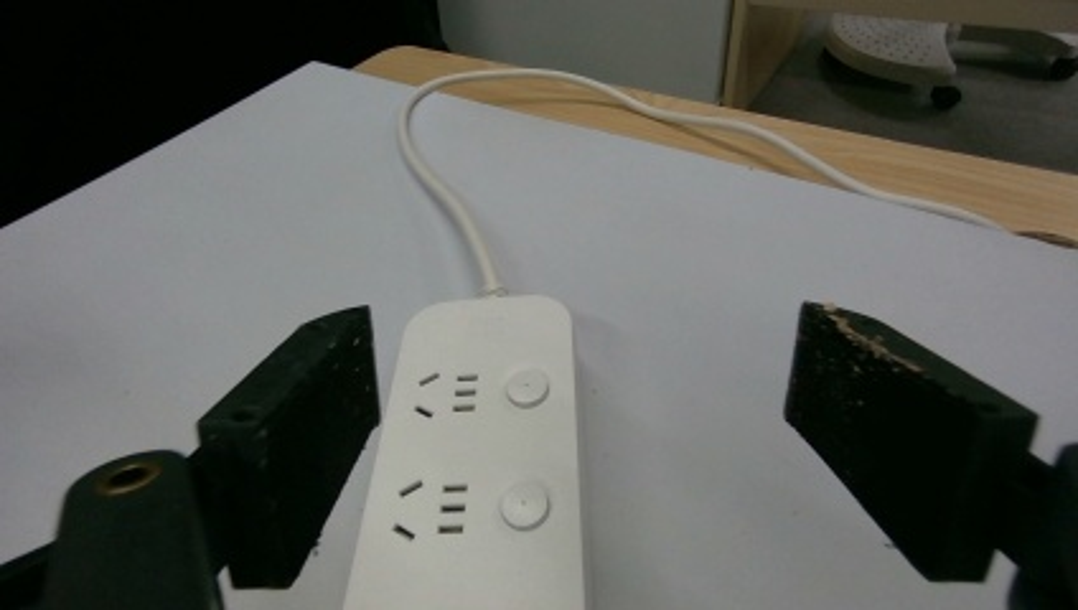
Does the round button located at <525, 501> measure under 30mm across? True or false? true
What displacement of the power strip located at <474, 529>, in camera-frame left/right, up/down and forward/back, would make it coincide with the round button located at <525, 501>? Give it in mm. 15 right, 7 up, 2 forward
